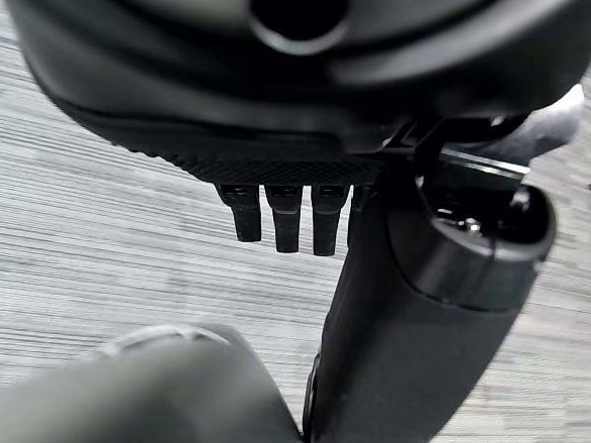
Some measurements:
From where the camera stands, is pixel (393, 401) or pixel (149, 375) closer?
A) pixel (393, 401)
B) pixel (149, 375)
A
How long would a straight line from pixel (335, 319) to pixel (355, 441) be?
A) 0.070 m
B) 0.035 m
C) 0.142 m
B
what is distance of pixel (235, 207) to the camera
A) 0.125 m
B) 0.220 m
A
At what distance from the camera does pixel (335, 319) appear?
A) 0.128 m
B) 0.070 m
C) 0.437 m
D) 0.237 m
B
distance camera pixel (373, 437)
A) 0.301 m
B) 0.117 m
C) 0.073 m
D) 0.188 m
C
the depth at pixel (355, 441)?
A) 0.132 m
B) 0.236 m
C) 0.042 m
D) 0.074 m
D
Tell me if pixel (236, 210) is beyond 0.06 m from the camera.
A) Yes
B) No
A
Find the distance between pixel (149, 375) and pixel (235, 207).
A) 0.126 m
B) 0.066 m
C) 0.035 m
D) 0.018 m
B
